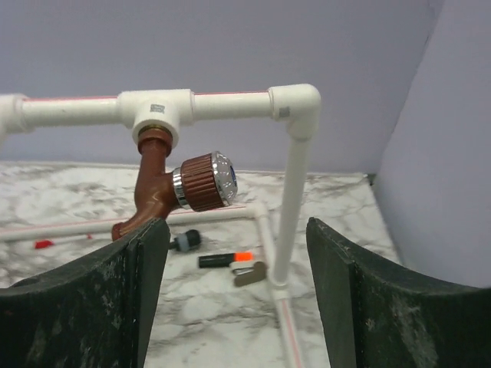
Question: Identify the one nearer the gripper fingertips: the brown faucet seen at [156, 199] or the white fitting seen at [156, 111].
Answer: The brown faucet.

